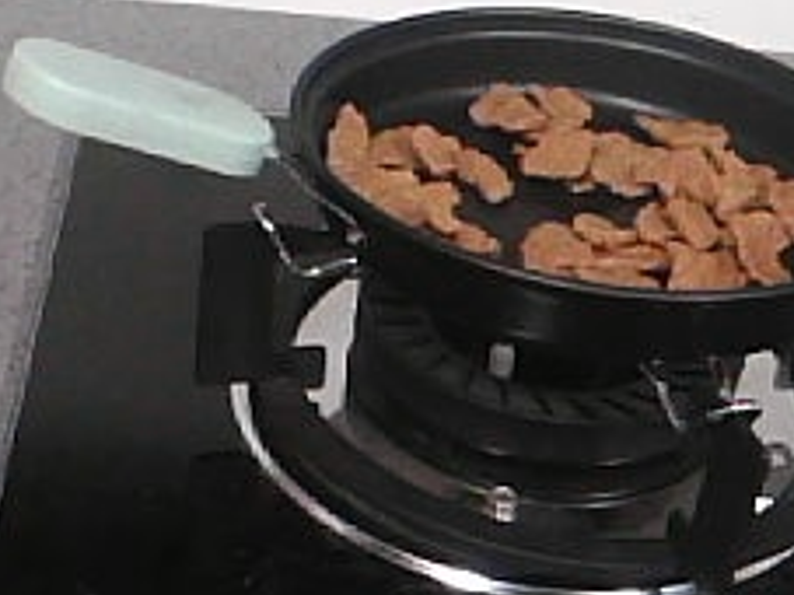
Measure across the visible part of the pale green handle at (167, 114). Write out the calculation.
Physical size ≈ 6.2 cm
Edges: (5, 71), (271, 143)
Apparent size = √((271 − 5)² + (143 − 71)²) = 276 px
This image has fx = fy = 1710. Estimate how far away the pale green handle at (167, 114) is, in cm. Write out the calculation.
Distance = focal length × physical size / apparent size = 1710 × 6.2 / 276 = 38.4 cm
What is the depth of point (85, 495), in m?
0.45
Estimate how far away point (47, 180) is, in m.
0.58
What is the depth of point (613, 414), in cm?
44.0
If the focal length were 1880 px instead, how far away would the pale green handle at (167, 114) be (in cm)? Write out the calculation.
Distance = focal length × physical size / apparent size = 1880 × 6.2 / 276 = 42.2 cm
